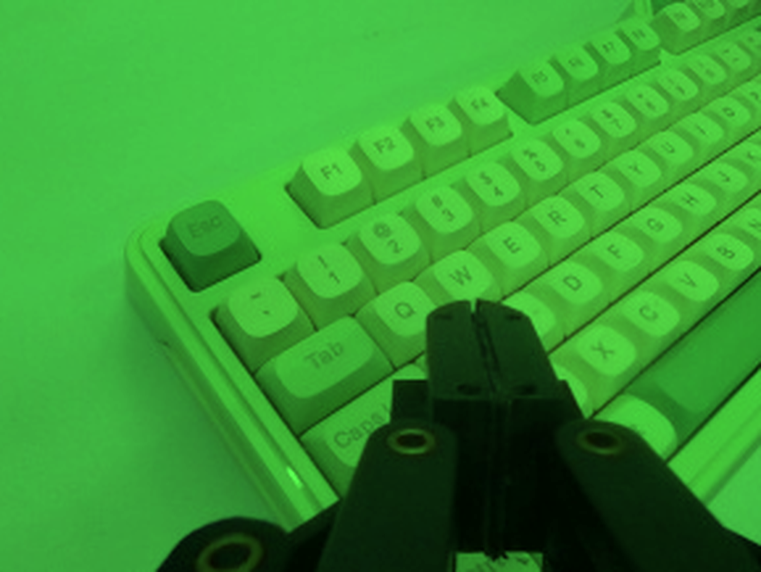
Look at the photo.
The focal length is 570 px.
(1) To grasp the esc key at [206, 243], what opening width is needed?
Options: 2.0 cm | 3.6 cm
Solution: 2.0 cm
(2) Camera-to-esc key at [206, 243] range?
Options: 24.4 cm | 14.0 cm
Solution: 14.0 cm
